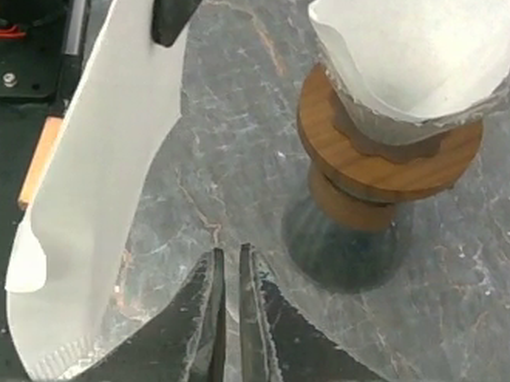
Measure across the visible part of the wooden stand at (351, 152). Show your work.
Actual size ≈ 8.1 cm
Edges: (299, 134), (449, 186)
Apparent size = √((449 - 299)² + (186 - 134)²) = 159 px
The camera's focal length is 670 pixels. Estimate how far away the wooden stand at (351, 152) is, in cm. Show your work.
Depth = focal length × actual size / apparent size = 670 × 8.1 / 159 = 34.1 cm
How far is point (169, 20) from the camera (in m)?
0.173
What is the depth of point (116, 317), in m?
0.440
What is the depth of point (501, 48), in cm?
29.4
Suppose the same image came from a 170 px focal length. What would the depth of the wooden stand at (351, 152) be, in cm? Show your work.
Depth = focal length × actual size / apparent size = 170 × 8.1 / 159 = 8.7 cm
